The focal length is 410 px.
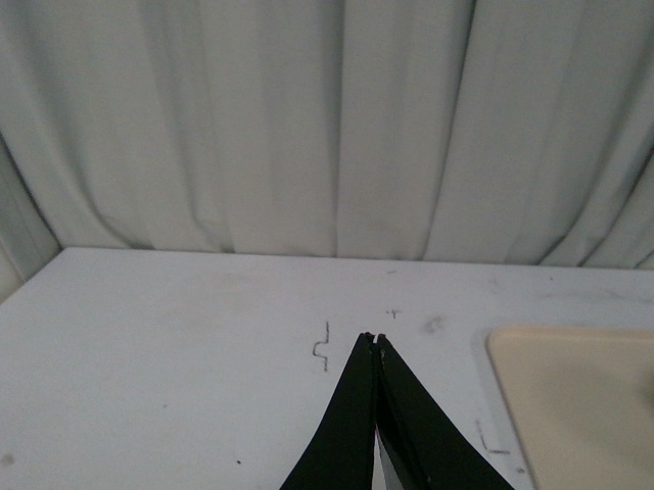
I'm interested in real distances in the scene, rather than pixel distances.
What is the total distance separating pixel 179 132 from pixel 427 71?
0.279m

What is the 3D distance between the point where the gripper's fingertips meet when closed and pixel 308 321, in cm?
37.4

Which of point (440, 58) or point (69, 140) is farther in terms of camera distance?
point (69, 140)

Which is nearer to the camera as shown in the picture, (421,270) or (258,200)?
(258,200)

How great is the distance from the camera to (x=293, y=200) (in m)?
0.507

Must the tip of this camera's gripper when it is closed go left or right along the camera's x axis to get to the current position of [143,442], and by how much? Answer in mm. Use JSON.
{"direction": "left", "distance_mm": 163}

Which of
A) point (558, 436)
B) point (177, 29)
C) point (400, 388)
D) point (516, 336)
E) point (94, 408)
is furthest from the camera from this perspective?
point (516, 336)

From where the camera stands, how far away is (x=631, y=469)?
0.320m

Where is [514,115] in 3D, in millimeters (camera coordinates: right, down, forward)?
(194, -140, 418)

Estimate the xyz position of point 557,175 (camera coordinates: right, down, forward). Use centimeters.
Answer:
(26.4, -8.7, 46.3)

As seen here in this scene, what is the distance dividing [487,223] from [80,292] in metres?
0.521

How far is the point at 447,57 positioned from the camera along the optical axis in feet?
1.285

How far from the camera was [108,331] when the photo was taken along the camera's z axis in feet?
1.496

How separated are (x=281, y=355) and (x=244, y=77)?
290 mm

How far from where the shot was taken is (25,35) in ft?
1.361

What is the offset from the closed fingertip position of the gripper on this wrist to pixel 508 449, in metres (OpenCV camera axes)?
(0.141, 0.143, 0.232)

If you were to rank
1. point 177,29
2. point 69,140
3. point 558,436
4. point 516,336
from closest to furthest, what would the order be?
point 558,436
point 177,29
point 516,336
point 69,140

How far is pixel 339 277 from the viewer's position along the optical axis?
541 mm

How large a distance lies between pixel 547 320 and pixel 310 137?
1.130 feet

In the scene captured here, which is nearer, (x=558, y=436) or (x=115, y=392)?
(x=558, y=436)

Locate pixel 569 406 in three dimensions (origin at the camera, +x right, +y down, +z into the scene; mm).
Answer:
(222, 143, 369)

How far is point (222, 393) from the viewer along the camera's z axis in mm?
385

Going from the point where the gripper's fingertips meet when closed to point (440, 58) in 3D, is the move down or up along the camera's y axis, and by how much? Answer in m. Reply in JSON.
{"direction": "up", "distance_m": 0.208}

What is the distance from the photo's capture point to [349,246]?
0.553 metres

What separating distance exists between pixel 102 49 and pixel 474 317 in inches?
19.56

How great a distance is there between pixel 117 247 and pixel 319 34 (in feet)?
1.380

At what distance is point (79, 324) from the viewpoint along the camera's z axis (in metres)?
0.465
